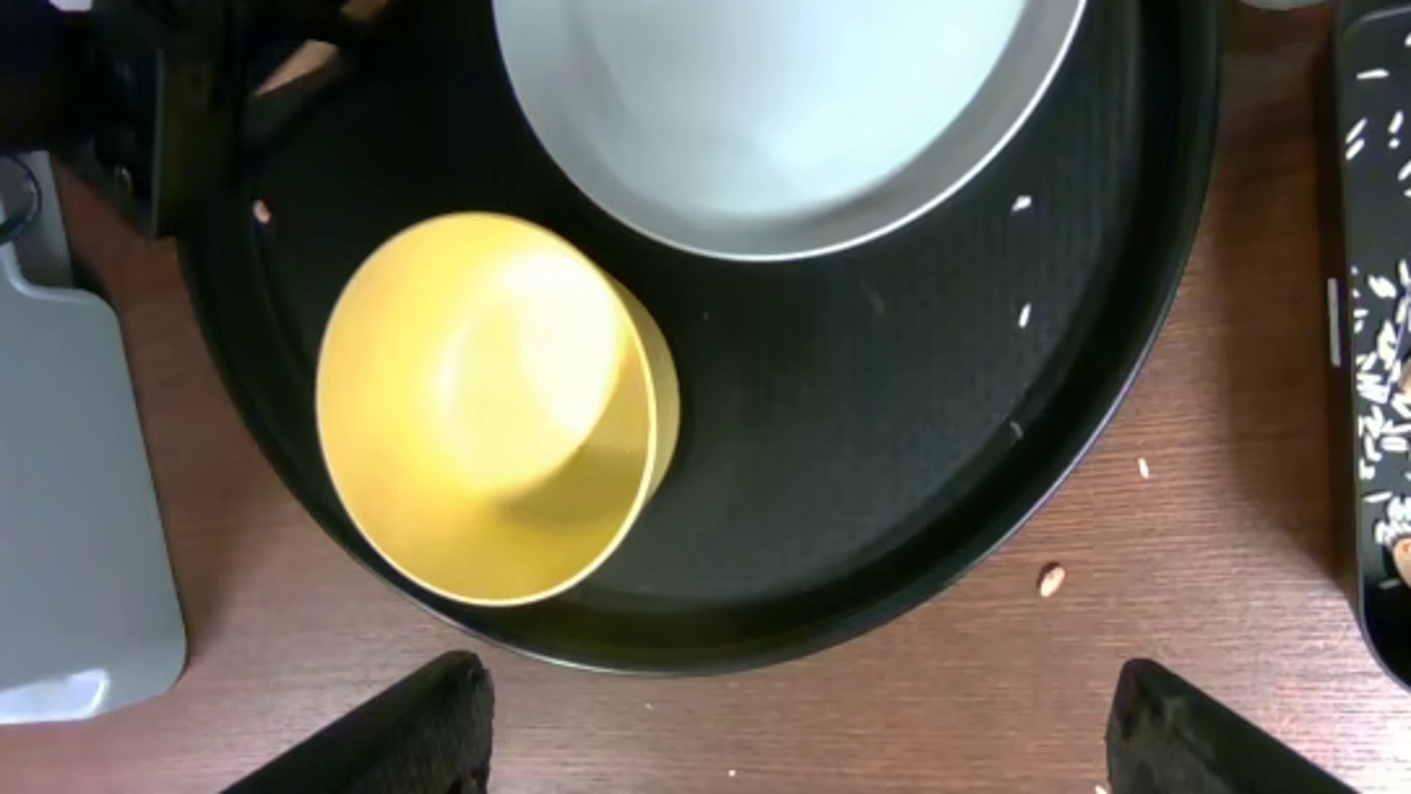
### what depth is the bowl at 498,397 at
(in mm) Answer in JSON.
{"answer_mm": 303}

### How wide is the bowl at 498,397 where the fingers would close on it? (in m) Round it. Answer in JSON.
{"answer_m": 0.12}

